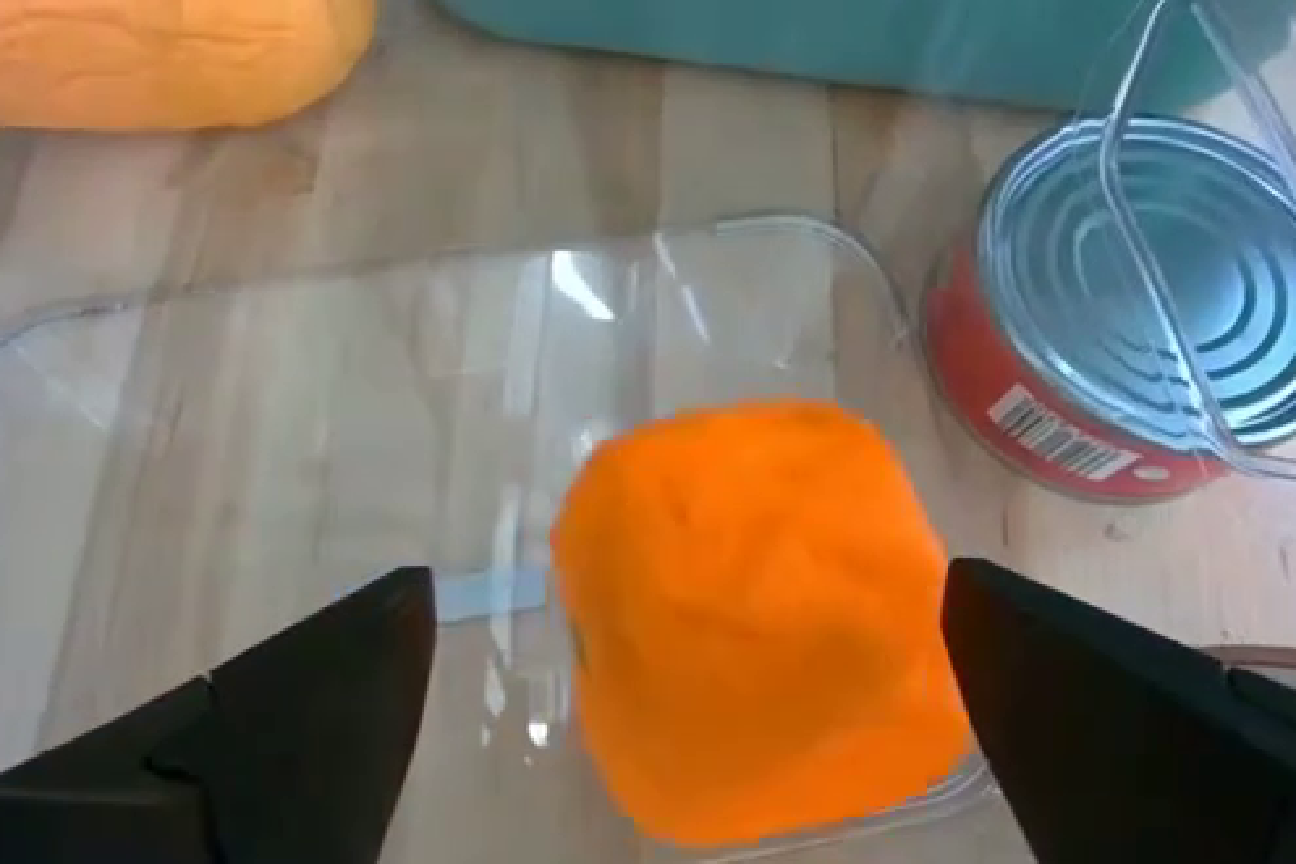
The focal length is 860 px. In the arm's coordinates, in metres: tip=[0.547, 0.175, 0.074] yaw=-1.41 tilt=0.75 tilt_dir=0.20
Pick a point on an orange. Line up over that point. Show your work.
Orange: at (763, 616)
Where the gripper would land: (703, 644)
Offset right in the picture ~ 0.009 m
Offset up in the picture ~ 0.004 m
Picture right, in the arm's axes = (cos(yaw), sin(yaw)) = (cos(-1.41), sin(-1.41)) = (0.160, -0.987)
Picture up, in the arm's axes = (-sin(yaw), cos(yaw)) = (0.987, 0.160)
Move = offset right * picture right + offset up * picture up = 0.009 * (0.160, -0.987) + 0.004 * (0.987, 0.160) = (0.005, -0.008) m
Target = tip + move = (0.547, 0.175) + (0.005, -0.008) = (0.552, 0.167) m
Distance to move = sqrt(0.005**2 + (-0.008)**2) = 0.009 m
Lined up to begin with (within 0.02 m)? 0.009 < 0.02, so yes
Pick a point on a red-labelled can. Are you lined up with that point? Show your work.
Red-labelled can: at (1053, 289)
Where the gripper would land: (703, 644)
Offset right in the picture ~ 0.083 m
Offset up in the picture ~ 0.085 m
Picture right, in the arm's axes = (cos(yaw), sin(yaw)) = (cos(-1.41), sin(-1.41)) = (0.160, -0.987)
Picture up, in the arm's axes = (-sin(yaw), cos(yaw)) = (0.987, 0.160)
Move = offset right * picture right + offset up * picture up = 0.083 * (0.160, -0.987) + 0.085 * (0.987, 0.160) = (0.097, -0.068) m
Target = tip + move = (0.547, 0.175) + (0.097, -0.068) = (0.644, 0.107) m
Distance to move = sqrt(0.097**2 + (-0.068)**2) = 0.118 m
Lined up (within 0.02 m)? 0.118 >= 0.02, so no
